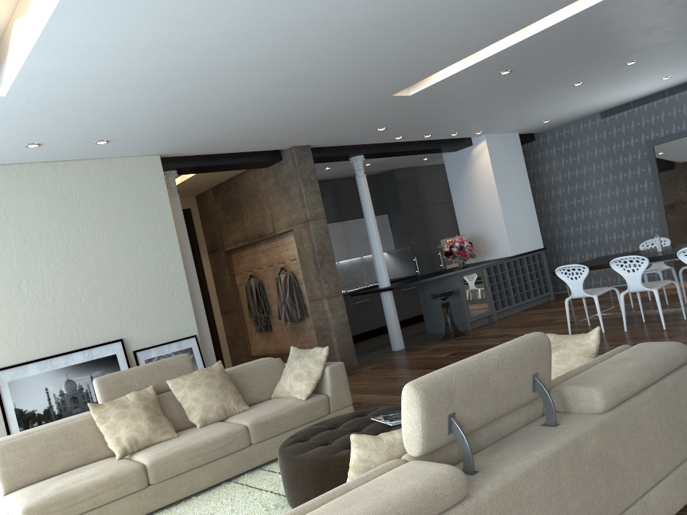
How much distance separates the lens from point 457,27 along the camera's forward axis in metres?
4.95

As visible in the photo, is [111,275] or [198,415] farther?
[111,275]

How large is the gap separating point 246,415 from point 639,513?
3.21 meters

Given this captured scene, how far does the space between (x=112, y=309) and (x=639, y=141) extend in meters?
8.52

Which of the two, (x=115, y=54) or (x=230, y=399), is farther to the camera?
(x=230, y=399)

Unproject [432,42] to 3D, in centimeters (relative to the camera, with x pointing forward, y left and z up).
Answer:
(521, -73, 175)

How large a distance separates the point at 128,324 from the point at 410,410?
5033mm

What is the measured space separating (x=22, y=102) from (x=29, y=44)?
941 mm

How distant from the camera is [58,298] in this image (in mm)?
6193

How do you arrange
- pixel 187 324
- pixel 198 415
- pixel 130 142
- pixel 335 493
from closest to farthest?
1. pixel 335 493
2. pixel 198 415
3. pixel 130 142
4. pixel 187 324

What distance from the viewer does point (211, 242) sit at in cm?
1027

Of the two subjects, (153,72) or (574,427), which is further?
(153,72)

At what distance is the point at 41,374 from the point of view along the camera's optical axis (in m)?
5.98

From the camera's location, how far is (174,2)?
355 centimetres

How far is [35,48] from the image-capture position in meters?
3.76

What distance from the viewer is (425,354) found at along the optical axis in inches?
332

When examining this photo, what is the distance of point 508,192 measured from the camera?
10.7 m

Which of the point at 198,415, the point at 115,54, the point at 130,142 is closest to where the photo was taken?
the point at 115,54

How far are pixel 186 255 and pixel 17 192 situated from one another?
1.96 m

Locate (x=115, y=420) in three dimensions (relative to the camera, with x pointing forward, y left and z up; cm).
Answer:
(465, 165, -118)

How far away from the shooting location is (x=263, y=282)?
9428 millimetres

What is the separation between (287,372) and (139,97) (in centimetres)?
253

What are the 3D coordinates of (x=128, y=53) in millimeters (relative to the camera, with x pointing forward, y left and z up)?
(4101, 1371, 1303)
